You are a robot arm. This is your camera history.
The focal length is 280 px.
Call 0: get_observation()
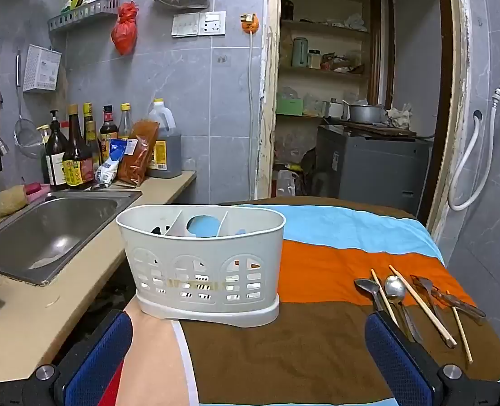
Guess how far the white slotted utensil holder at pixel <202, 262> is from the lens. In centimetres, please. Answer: Close to 27.3 cm.
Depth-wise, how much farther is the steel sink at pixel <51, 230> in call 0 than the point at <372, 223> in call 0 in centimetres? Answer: I'd say 12.2 cm.
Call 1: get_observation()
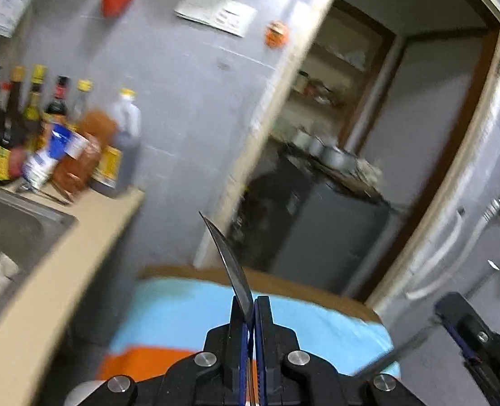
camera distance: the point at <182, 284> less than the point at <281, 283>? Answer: Yes
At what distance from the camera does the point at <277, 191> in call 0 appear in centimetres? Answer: Depth: 182.9 cm.
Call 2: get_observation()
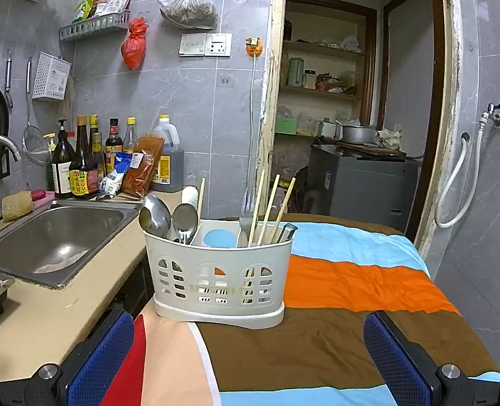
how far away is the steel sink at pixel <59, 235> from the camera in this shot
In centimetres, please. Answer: About 71.9 cm.
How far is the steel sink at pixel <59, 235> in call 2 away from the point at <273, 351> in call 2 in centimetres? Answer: Best guess: 75.5 cm.
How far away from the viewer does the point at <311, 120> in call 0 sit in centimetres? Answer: It's 203.9 cm away.
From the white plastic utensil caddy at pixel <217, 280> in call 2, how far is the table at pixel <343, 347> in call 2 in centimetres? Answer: approx 18.6 cm
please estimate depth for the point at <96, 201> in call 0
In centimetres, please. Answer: It's roughly 70.0 cm from the lens.
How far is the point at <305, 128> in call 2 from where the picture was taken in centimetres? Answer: Close to 215.5 cm.
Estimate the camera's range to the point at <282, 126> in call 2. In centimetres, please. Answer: I'd estimate 200.7 cm.
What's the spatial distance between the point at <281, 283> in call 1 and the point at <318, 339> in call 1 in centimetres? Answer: ~14.3 cm
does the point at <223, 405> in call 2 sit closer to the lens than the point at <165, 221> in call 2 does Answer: Yes
